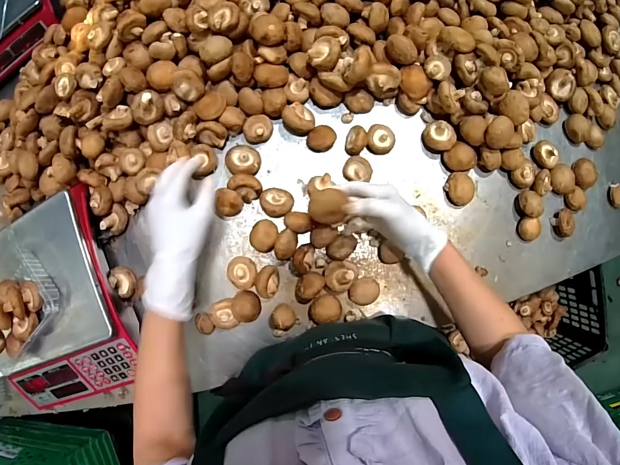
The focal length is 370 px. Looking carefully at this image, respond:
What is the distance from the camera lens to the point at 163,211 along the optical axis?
1.275 ft

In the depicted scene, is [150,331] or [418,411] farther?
[150,331]

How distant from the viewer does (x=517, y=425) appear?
0.701 ft

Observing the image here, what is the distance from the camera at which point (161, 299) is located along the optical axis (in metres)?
0.380

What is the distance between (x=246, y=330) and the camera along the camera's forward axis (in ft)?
1.725

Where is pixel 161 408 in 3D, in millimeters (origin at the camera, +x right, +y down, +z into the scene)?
(-162, 193, 354)

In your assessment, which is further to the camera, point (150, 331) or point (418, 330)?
point (418, 330)

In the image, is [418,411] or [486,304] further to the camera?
[486,304]

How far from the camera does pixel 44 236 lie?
433mm

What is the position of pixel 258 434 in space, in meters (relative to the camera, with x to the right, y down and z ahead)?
(-0.037, 0.150, 0.245)

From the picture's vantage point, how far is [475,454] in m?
0.198

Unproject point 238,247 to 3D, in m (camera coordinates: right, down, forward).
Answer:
(-0.103, 0.022, 0.532)

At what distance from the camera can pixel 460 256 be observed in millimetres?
407

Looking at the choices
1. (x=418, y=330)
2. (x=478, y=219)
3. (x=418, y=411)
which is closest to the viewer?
(x=418, y=411)

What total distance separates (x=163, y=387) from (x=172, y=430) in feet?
0.169

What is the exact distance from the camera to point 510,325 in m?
0.378

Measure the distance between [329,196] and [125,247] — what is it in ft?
1.125

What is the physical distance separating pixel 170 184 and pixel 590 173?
0.641 meters

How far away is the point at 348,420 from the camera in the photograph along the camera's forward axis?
0.798ft

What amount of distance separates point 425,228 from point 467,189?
15.0 cm

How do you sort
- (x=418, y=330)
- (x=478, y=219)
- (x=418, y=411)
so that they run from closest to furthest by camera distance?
(x=418, y=411) → (x=418, y=330) → (x=478, y=219)

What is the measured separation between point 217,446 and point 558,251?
0.579 metres

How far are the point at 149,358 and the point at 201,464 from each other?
0.164 meters
